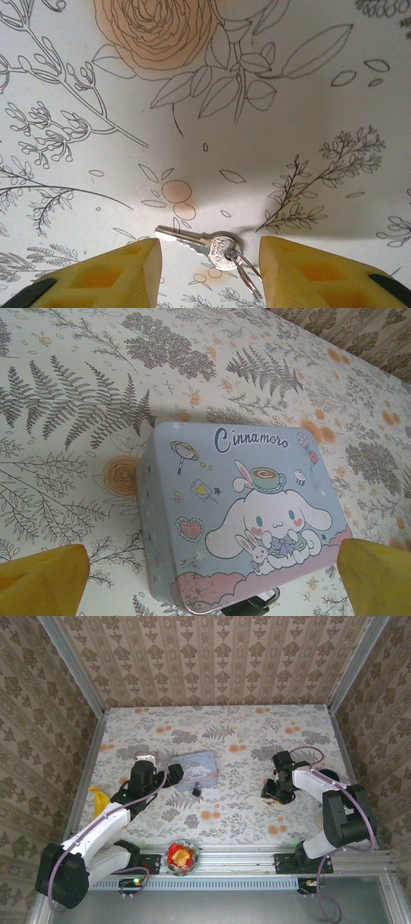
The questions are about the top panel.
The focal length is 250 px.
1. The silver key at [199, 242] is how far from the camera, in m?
0.110 metres
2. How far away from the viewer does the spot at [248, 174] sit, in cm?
9.1 centimetres
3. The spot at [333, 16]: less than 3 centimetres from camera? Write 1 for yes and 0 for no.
0
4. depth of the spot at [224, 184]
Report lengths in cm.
9.5 centimetres
